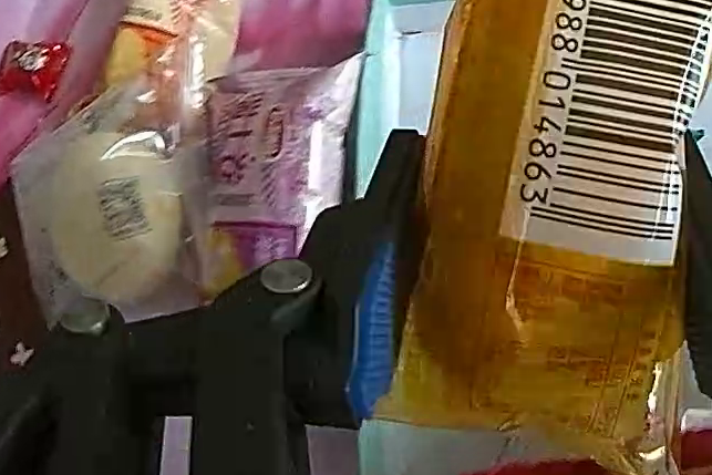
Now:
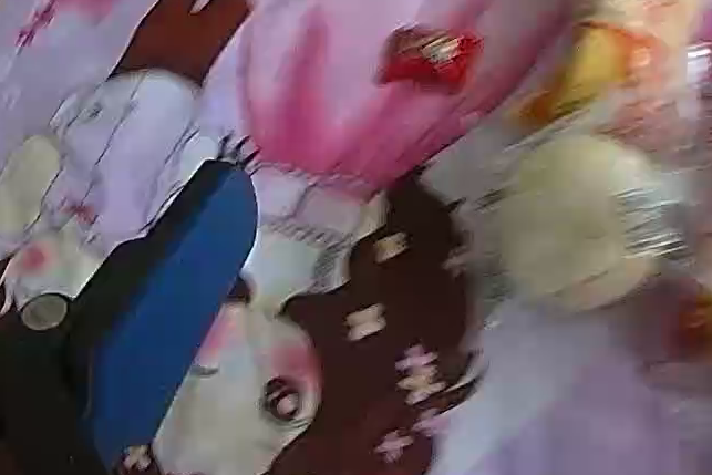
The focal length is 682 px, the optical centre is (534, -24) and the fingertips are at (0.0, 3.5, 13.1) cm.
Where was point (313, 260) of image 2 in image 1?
out of view
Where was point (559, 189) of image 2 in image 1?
[58, 185]
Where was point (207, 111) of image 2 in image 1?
out of view
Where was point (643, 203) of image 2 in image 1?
[119, 193]
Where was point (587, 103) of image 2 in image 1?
[108, 100]
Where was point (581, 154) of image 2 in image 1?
[79, 150]
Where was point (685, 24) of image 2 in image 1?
[226, 17]
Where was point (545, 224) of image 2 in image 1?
[57, 216]
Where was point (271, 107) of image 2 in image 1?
out of view
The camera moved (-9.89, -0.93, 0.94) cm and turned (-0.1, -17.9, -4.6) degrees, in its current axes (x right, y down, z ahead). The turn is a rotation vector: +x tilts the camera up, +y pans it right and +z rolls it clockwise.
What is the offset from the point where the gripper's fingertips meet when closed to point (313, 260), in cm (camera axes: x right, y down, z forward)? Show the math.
Match in image 1: out of view, so can't triangulate
Depth ≈ 24.4 cm
Right of the camera ≈ -8.8 cm
Down from the camera ≈ 11.3 cm
Offset = (right, down, depth) − fingertips = (-8.8, 11.3, 24.4) − (0.0, 3.5, 13.1) = (-8.8, 7.8, 11.3) cm
If I closed now, would that point be between the fingertips? no
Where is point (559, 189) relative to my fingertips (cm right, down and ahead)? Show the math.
Match in image 1: (58, 185)
Lens distortion: too large to triangulate
Depth ≈ 19.4 cm
Right of the camera ≈ 0.7 cm
Down from the camera ≈ 6.3 cm
Offset = (right, down, depth) − fingertips = (0.7, 6.3, 19.4) − (0.0, 3.5, 13.1) = (0.7, 2.8, 6.3) cm
If I closed now, would that point be between the fingertips? no
